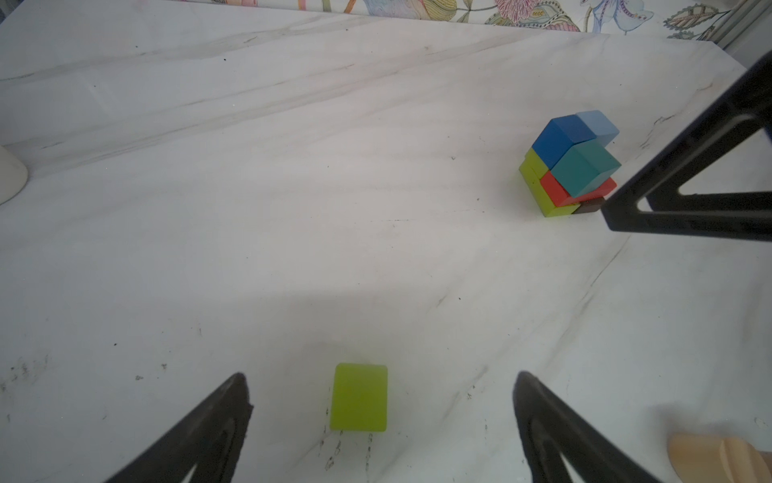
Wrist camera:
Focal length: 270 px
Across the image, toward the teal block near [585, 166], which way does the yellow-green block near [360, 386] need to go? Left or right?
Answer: right
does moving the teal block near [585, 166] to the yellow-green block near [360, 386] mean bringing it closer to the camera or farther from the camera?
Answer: closer
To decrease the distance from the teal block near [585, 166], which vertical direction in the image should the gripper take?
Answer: up
